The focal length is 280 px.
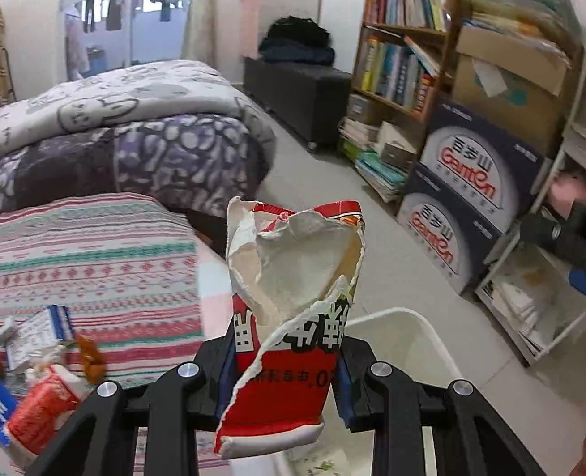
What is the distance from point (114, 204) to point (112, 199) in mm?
22

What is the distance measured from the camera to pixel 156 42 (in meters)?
1.777

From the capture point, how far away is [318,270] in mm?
87

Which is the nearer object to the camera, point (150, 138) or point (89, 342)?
point (89, 342)

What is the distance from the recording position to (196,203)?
0.519 m

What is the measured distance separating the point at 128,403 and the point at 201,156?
49.3cm

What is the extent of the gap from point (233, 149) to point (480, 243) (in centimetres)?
66.2

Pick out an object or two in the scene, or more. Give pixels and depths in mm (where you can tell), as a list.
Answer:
- bed (89,133): 435 mm
- white packet (38,335)
- white bin (416,335): 316 mm
- striped patterned cloth (80,277): 282 mm
- red carton (40,415)

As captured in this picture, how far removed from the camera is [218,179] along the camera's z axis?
49.9cm

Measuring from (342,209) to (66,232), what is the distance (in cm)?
45.2

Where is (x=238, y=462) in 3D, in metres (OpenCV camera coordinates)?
(-0.044, 0.188, 0.172)

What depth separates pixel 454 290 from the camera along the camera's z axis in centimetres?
72.5

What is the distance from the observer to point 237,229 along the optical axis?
0.097 m

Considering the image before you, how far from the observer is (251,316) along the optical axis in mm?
85

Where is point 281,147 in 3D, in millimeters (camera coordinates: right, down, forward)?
(-56, -450, 1326)

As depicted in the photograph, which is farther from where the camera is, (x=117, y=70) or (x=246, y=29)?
(x=246, y=29)

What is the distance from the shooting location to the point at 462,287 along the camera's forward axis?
2.282 feet

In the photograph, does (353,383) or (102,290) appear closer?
(353,383)
